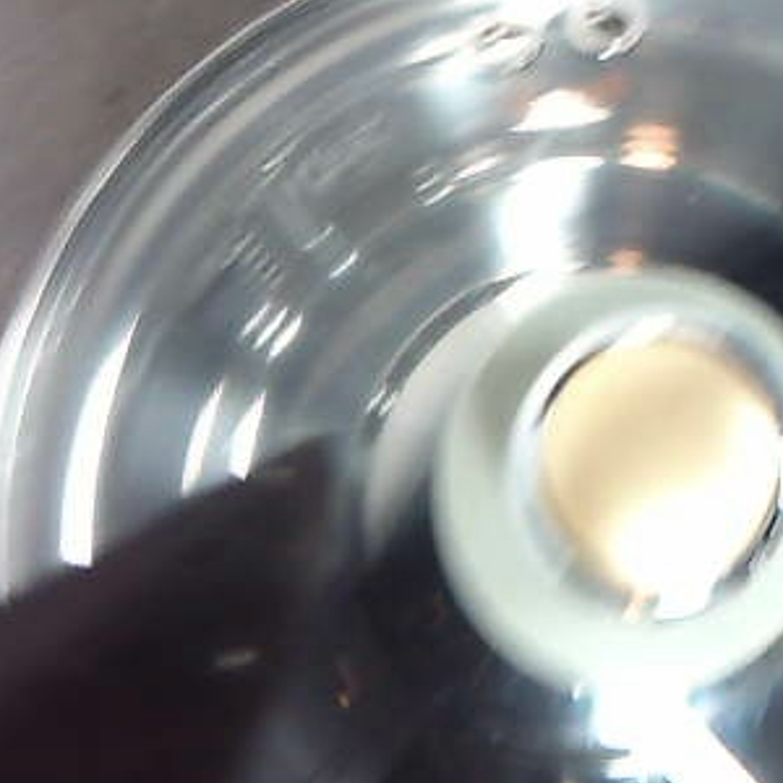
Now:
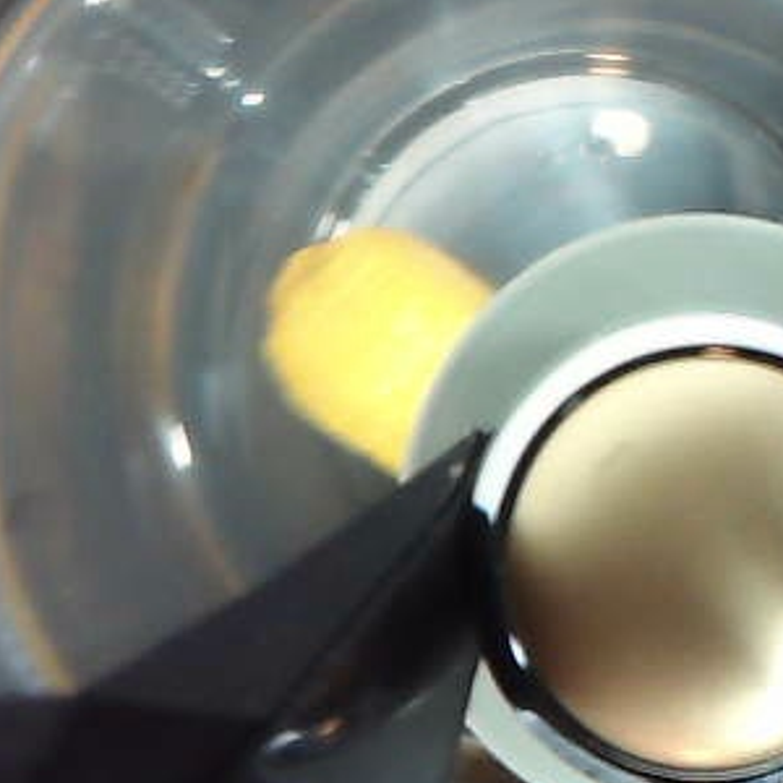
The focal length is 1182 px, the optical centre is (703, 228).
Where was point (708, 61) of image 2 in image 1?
[711, 259]
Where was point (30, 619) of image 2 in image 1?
hidden
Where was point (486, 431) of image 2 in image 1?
moved
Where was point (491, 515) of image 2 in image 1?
moved
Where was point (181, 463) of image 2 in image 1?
hidden
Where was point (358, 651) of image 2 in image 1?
on the gripper
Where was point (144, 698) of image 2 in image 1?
on the gripper
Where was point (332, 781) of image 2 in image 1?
on the gripper
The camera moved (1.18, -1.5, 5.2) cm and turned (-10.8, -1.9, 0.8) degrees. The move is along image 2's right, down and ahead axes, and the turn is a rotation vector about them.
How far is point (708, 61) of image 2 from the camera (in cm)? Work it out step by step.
Same point in image 1: (711, 259)
Lens distortion: small
Corrected for the turn = (711, 259) rotated by (10.8, 1.9, -0.8) degrees = (750, 34)
Disparity in x = 750 - 708 = 42 px
Pixels from centre = 750 - 703 = 47 px
Depth = (focal length · move right - pixels from centre · move ahead) / disparity = (1182 · 1.18 - 47 · 5.2) / 42 = (1394.76 - 244.4) / 42 = 1150.36 / 42 = 27.4 cm
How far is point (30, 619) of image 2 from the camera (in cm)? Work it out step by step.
Same point in image 1: hidden, so can't triangulate
Depth ≈ 17.9 cm
